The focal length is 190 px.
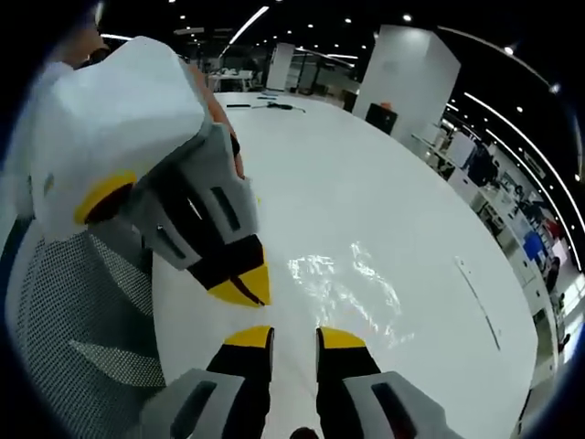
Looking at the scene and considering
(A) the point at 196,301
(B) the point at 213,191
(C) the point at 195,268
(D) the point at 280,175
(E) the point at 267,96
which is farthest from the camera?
(E) the point at 267,96

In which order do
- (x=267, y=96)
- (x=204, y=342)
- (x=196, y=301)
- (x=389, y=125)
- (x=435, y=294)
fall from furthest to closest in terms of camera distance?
(x=389, y=125), (x=267, y=96), (x=435, y=294), (x=196, y=301), (x=204, y=342)

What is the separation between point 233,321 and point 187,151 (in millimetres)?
174

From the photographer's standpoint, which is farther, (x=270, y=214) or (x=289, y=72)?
(x=289, y=72)

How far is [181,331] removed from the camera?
0.16 meters

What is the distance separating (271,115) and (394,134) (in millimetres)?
2009

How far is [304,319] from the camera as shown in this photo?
201mm

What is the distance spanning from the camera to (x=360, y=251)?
0.29m

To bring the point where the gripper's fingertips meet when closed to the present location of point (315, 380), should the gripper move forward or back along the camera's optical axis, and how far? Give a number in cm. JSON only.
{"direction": "forward", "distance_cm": 2.6}

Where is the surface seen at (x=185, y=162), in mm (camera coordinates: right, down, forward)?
(-50, -32, 74)

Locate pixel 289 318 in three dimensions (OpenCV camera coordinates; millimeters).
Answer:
(-5, 97, 198)

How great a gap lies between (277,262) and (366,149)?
2.064 ft

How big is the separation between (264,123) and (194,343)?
2.270 ft

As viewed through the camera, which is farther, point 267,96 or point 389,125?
point 389,125

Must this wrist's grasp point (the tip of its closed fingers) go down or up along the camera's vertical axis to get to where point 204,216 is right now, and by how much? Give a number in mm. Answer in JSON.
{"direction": "up", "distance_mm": 64}

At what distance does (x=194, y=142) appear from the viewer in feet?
0.21

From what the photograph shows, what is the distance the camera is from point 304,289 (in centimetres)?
22.8

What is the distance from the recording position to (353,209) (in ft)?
1.19

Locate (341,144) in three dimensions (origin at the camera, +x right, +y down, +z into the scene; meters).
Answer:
(0.169, -0.307, 0.621)

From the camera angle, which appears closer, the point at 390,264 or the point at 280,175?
the point at 390,264

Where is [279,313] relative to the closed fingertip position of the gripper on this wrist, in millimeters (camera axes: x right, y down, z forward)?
(-28, 36, 72)

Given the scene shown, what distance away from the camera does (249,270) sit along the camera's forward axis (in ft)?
0.40

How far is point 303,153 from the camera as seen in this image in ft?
1.60

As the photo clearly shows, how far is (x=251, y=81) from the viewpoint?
376.1cm

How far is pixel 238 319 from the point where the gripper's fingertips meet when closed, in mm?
99

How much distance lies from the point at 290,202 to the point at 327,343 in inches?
10.77

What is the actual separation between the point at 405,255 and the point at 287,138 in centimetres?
46.4
